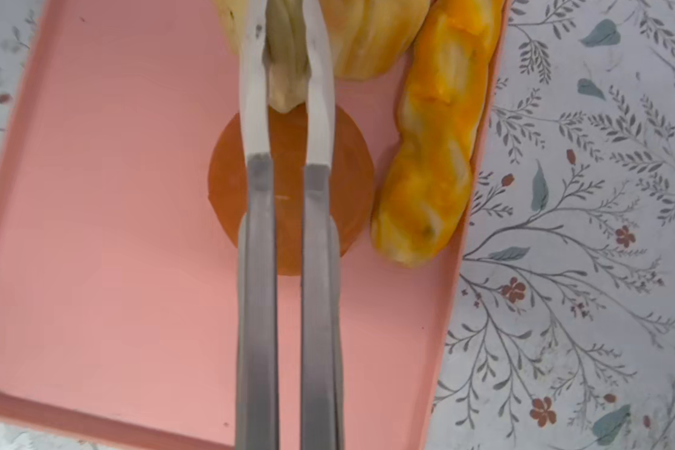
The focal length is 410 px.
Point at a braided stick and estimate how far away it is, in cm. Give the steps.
Position in the image: (444, 127)
Edge pixels: (403, 86), (485, 104)
Span in pixels = √((485 - 403)² + (104 - 86)²) = 84 px
Actual span ≈ 4.9 cm
Depth = focal length × actual span / span in pixels = 410 × 4.9 / 84 = 23.9 cm
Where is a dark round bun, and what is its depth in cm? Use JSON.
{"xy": [353, 171], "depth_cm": 21.1}
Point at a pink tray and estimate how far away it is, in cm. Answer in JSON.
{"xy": [104, 234], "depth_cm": 23.4}
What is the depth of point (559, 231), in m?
0.273
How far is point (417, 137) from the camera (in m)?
0.239
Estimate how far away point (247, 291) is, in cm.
8.4
